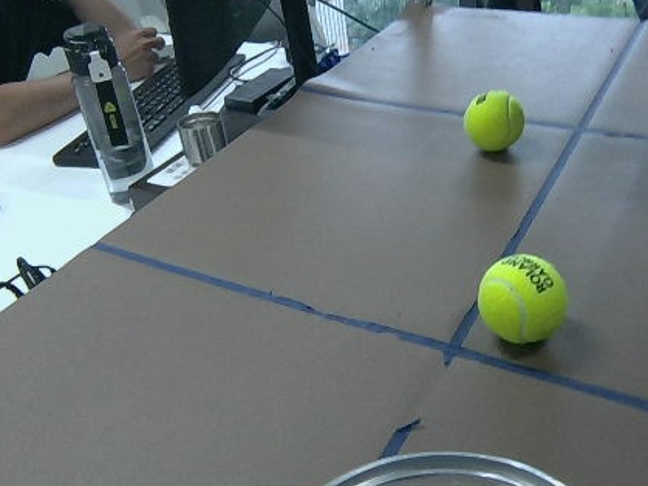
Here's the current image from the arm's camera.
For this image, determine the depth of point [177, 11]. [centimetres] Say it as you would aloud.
Ninety-one centimetres.
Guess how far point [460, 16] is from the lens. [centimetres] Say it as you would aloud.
One hundred twenty-three centimetres.
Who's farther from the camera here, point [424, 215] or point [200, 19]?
Point [200, 19].
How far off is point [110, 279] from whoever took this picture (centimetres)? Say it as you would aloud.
Seventy-one centimetres.
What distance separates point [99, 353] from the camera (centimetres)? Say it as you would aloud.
Sixty-two centimetres.
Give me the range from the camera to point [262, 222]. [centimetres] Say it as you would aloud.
Seventy-six centimetres.
